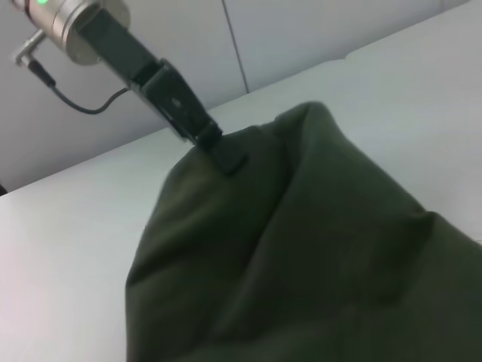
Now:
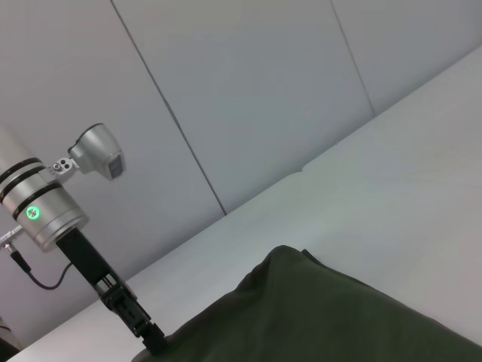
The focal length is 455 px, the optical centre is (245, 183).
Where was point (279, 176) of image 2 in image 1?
[316, 60]
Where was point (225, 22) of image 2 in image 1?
out of view
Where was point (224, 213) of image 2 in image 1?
[247, 91]
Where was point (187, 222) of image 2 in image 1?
[205, 93]
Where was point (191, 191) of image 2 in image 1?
[215, 58]
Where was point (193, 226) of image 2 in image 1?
[211, 99]
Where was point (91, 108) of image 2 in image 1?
out of view
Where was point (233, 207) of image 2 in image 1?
[258, 86]
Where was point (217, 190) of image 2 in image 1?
[244, 63]
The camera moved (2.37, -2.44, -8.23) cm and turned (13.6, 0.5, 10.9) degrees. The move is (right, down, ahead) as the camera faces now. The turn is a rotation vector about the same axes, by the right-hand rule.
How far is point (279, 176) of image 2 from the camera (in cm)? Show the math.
In image 1: (316, 60)
Lens distortion: small
Without the rotation = (316, 60) rotated by (-13.6, -0.5, -10.9) degrees = (296, 160)
Parallax in x = 296 - 279 = 17 px
Pixels from centre = 296 - 245 = 51 px
Depth = (focal length * move right - pixels from centre * move ahead) / parallax = (455 * 2.37 - 51 * (-8.23)) / 17 = (1078.35 - (-419.73)) / 17 = 1498.08 / 17 = 88.1 cm
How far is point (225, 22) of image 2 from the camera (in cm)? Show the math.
In image 1: out of view, so can't triangulate
Depth ~ 82.0 cm
